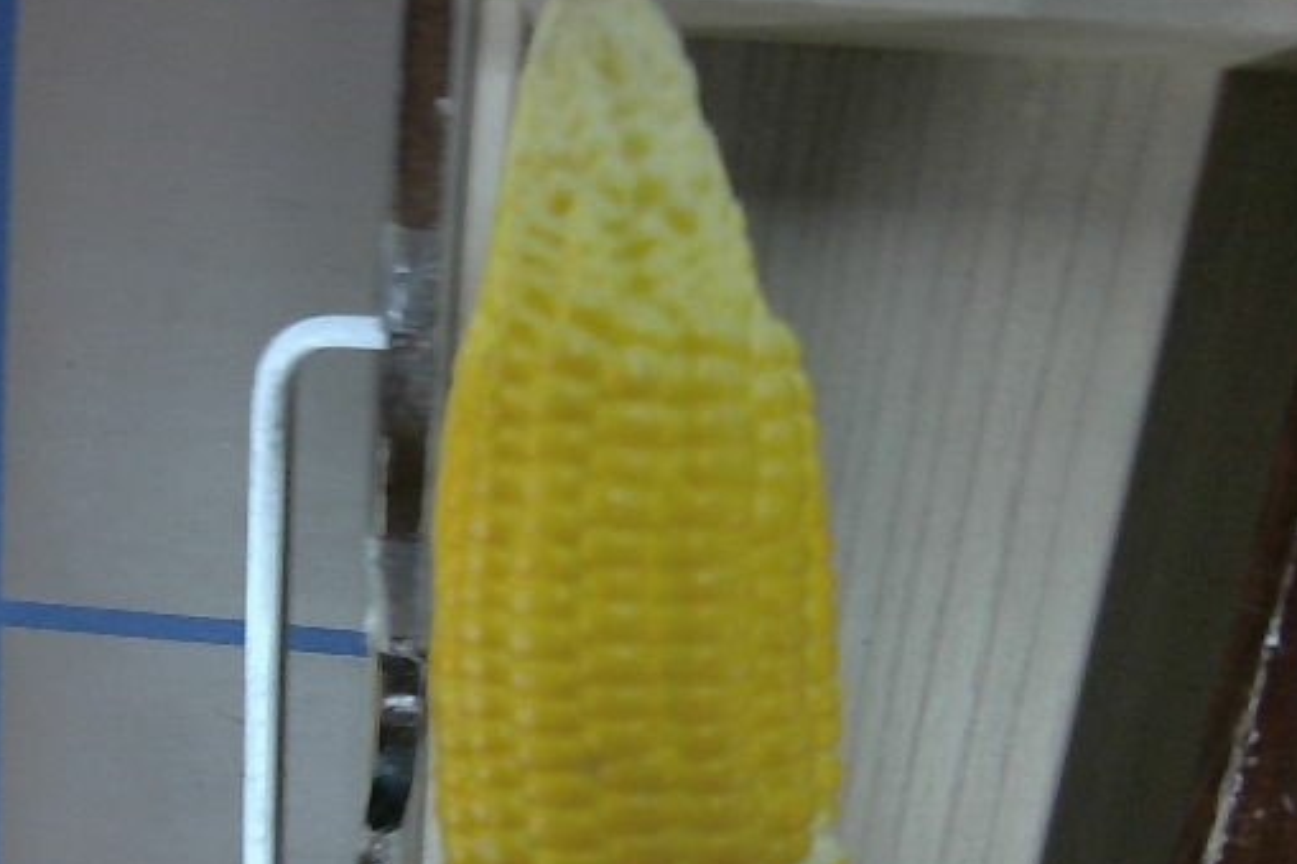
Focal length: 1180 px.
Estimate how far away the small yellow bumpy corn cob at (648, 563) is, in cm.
12.3
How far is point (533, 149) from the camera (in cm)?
12.0
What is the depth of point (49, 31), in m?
0.383
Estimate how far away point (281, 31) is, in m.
0.385
